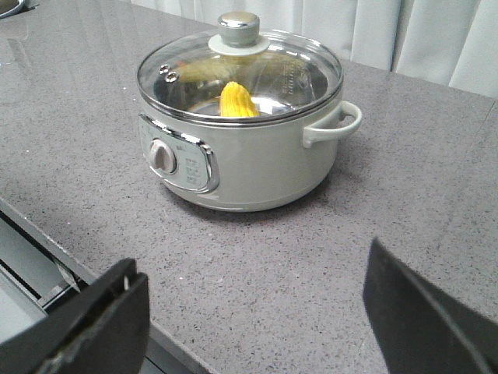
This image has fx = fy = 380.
How far must you still advance to be level with the pot @ (257,163)? Measure in cm. Format: JSON
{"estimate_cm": 27.3}
If the gripper moves 66 centimeters in the direction it points, is it still short of the corn @ (236,104), or not? Format: JSON
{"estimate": false}
The corn @ (236,104), relative to the gripper: left side or right side? Format: JSON
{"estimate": "left"}
